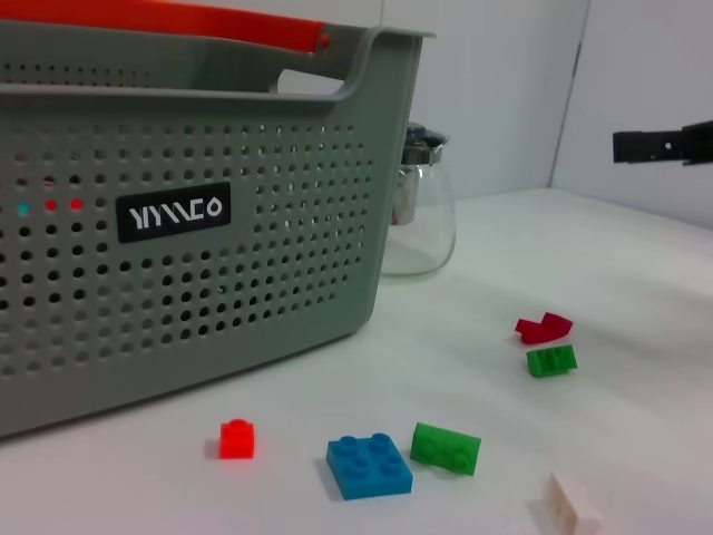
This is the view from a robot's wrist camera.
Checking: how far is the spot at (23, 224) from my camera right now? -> Roughly 0.277 m from the viewpoint.
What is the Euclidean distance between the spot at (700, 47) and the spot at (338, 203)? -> That's roughly 0.693 m.
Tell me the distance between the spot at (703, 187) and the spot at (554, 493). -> Around 0.717 m.
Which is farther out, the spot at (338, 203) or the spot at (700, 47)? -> The spot at (700, 47) is more distant.
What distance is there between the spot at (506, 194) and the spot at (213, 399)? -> 0.681 m or so.
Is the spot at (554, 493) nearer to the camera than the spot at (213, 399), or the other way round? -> The spot at (554, 493), it seems.
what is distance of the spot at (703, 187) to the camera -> It's about 0.889 m away.
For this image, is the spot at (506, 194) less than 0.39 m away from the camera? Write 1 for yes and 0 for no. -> 0
